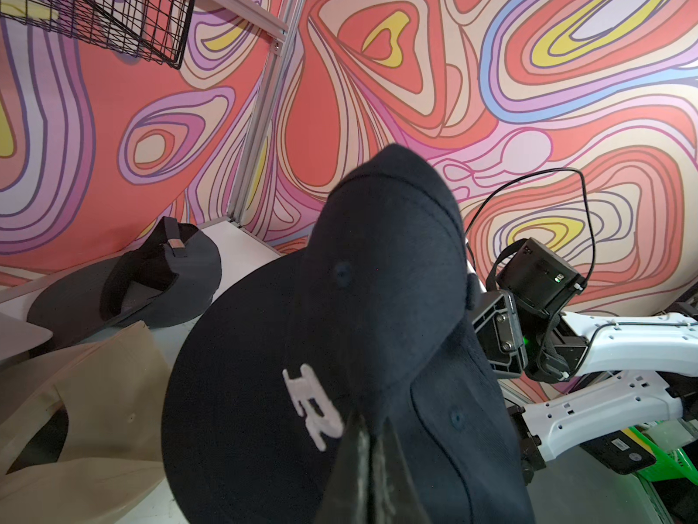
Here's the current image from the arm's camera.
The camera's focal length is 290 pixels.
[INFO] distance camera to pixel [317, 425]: 98 millimeters.
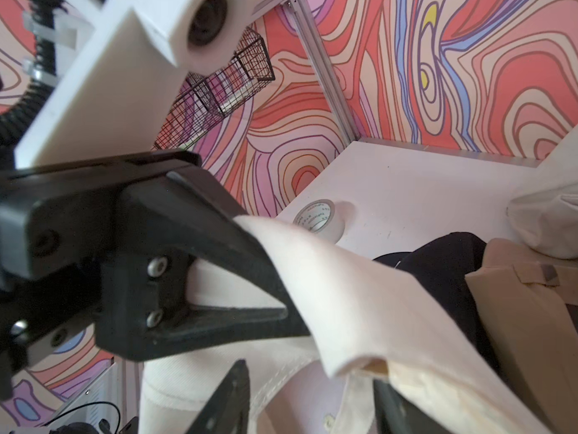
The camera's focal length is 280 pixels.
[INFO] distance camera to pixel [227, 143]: 678 millimeters.
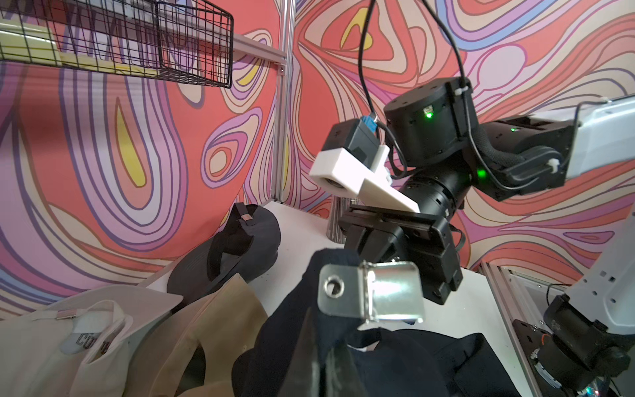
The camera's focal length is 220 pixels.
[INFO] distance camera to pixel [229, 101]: 583 millimeters.
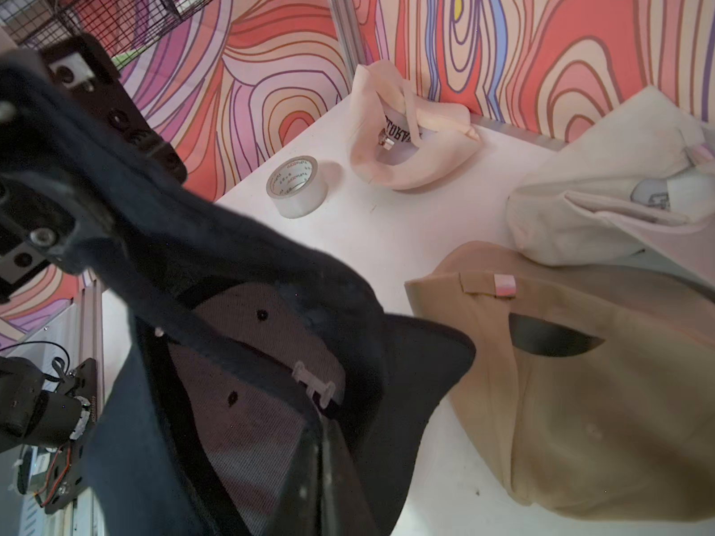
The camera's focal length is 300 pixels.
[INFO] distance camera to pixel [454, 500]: 259 millimeters.
